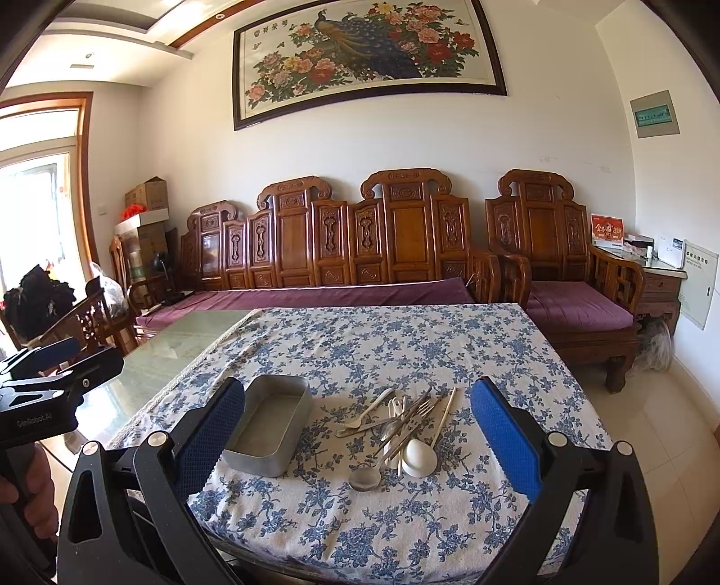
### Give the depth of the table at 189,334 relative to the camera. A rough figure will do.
89 cm

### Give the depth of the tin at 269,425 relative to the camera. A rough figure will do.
46 cm

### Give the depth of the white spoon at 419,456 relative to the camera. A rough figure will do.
35 cm

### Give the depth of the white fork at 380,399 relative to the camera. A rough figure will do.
51 cm

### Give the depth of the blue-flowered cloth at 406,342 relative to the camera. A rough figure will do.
71 cm

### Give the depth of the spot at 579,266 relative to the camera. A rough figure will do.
126 cm

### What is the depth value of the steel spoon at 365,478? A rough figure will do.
34 cm

